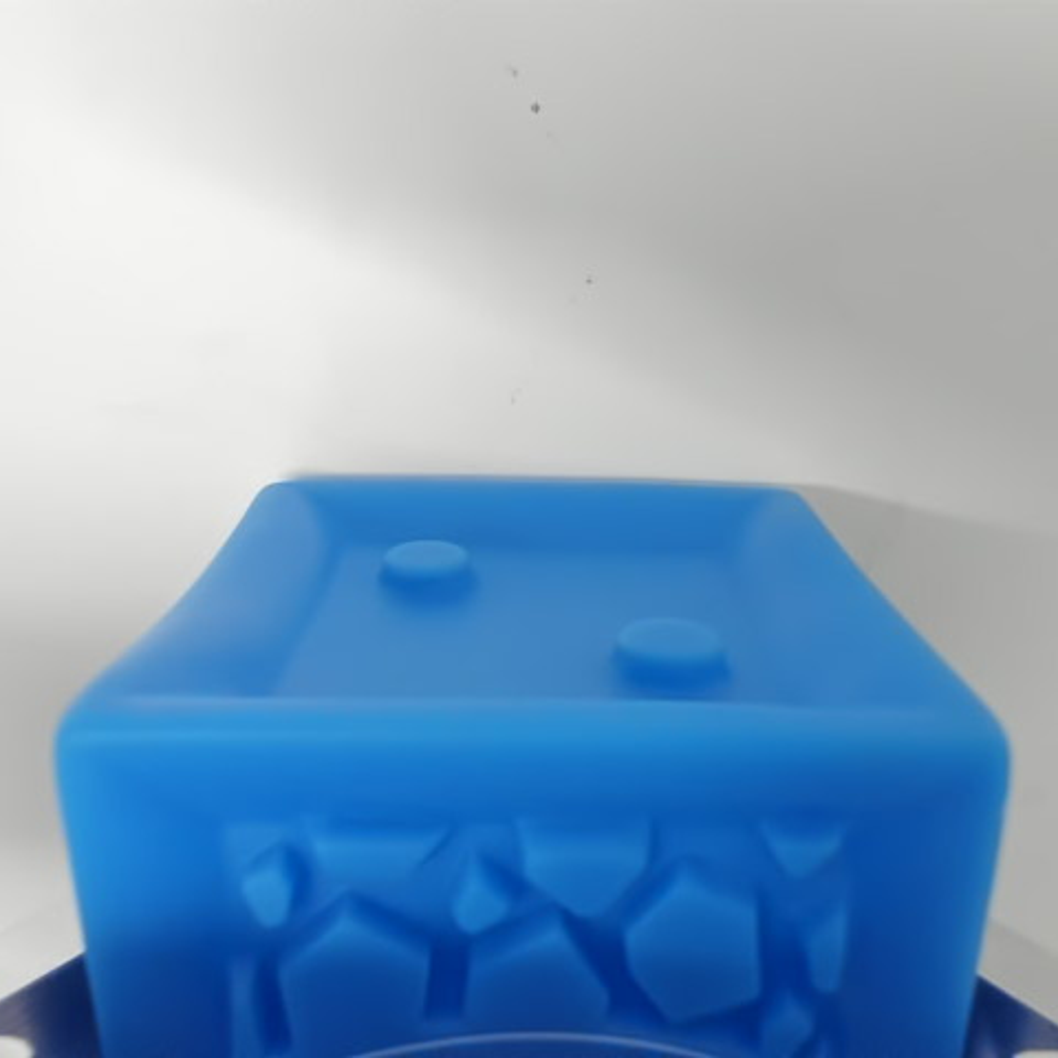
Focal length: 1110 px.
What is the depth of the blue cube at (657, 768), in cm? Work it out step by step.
Actual size ≈ 5.7 cm
Edge pixels: (60, 768), (1006, 768)
Size in pixels = 1006 - 60 = 946 px
Distance = focal length · actual size / size in pixels = 1110 · 5.7 / 946 = 6.7 cm
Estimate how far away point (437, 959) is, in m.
0.071
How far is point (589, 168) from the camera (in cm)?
10.5
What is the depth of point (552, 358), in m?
0.110
